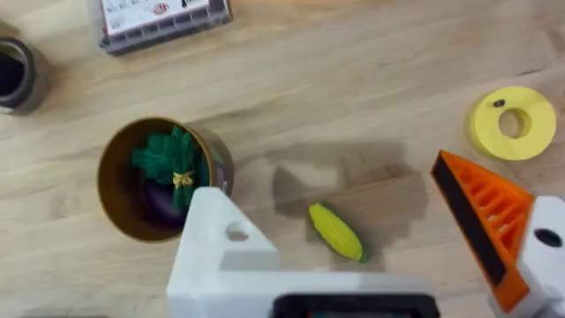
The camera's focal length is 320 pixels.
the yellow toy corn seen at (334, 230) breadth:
31mm
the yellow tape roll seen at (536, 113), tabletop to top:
15mm
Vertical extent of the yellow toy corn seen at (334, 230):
30mm
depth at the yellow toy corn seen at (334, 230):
390mm
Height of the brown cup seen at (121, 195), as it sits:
84mm
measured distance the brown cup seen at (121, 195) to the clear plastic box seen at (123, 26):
245mm
